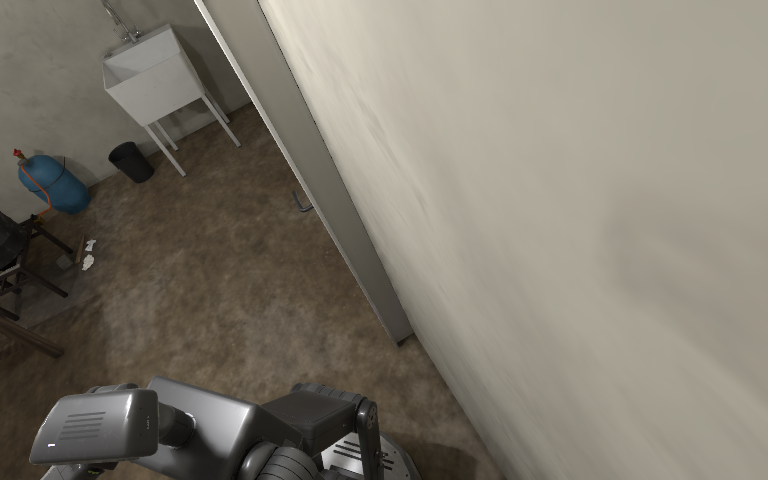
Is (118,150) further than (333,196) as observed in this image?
Yes

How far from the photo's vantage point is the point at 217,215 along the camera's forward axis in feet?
10.706

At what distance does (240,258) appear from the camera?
2948 millimetres

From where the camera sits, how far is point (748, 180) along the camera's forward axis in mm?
140

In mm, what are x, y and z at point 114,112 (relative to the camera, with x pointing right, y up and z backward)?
(-2179, 1031, -3633)

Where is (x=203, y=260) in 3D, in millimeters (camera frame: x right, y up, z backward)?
(-1215, -138, -3025)

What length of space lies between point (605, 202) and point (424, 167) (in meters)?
0.273

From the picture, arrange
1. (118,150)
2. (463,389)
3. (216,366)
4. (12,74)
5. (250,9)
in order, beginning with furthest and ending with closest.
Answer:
(118,150), (12,74), (216,366), (463,389), (250,9)

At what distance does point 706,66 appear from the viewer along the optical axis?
0.133 m

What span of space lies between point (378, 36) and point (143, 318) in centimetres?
297.5

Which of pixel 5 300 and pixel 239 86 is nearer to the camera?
pixel 5 300

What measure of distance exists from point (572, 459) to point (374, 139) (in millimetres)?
493

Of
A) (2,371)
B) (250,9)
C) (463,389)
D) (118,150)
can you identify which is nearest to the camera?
(250,9)

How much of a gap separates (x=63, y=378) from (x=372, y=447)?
2298mm

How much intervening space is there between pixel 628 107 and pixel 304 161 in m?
1.216

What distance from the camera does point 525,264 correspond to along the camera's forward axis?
1.165 ft

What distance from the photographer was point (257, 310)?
2659mm

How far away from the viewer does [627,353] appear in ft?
0.908

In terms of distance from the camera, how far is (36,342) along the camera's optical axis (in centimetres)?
269.0

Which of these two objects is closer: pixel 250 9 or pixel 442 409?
pixel 250 9

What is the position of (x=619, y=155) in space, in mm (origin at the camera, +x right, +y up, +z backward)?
(99, 35, -189)

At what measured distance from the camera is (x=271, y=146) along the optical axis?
11.795 feet

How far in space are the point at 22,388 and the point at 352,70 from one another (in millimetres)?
3317
